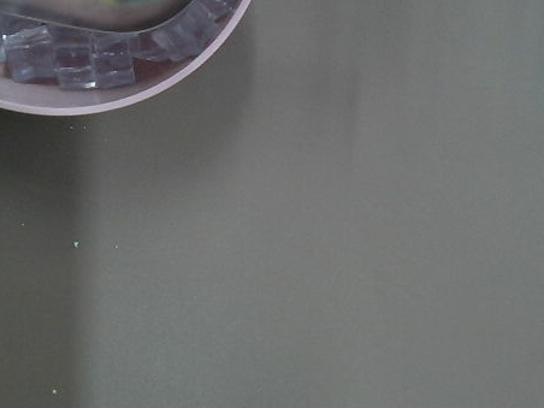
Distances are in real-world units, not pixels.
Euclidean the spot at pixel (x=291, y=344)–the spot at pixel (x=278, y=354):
11 millimeters
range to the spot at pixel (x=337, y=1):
357 millimeters
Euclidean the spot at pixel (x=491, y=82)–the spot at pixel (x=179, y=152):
214 millimeters
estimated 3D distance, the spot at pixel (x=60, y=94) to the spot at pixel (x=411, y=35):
223 millimeters
